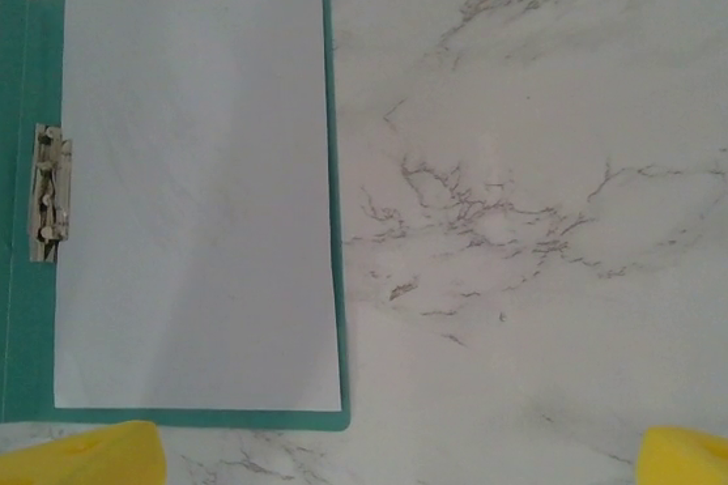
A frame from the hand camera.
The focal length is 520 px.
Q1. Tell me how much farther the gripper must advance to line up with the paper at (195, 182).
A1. approximately 22.1 cm

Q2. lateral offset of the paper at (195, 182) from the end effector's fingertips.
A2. left 12.2 cm

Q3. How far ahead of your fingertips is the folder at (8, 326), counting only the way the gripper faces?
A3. approximately 21.4 cm

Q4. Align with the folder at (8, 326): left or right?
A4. left

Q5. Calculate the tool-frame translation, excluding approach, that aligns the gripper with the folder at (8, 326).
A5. left 26.1 cm; down 11.4 cm

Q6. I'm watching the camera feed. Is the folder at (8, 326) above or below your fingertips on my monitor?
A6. above

